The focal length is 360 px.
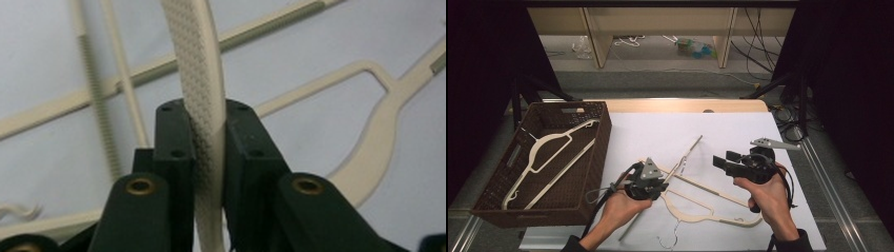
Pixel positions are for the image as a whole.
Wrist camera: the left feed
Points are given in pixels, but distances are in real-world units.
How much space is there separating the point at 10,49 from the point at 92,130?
0.09 m

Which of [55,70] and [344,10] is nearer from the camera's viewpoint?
[55,70]

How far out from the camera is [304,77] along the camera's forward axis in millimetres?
229

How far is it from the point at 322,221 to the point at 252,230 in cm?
2.2

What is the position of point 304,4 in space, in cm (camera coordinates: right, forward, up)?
(5.5, 25.1, 8.4)

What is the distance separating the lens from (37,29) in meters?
0.23

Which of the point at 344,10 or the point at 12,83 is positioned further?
the point at 344,10

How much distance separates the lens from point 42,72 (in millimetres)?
213

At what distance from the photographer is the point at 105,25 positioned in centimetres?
23.2

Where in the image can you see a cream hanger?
[186,12]

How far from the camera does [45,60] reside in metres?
0.22

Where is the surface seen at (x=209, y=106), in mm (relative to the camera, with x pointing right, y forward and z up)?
(-4, 94, 5)

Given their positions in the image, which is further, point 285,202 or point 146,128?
point 146,128

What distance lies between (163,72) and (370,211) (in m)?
0.14

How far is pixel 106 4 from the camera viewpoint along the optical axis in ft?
0.79

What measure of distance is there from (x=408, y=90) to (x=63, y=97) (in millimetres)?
207

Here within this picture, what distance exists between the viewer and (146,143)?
19.9 centimetres

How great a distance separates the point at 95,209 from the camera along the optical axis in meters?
0.18
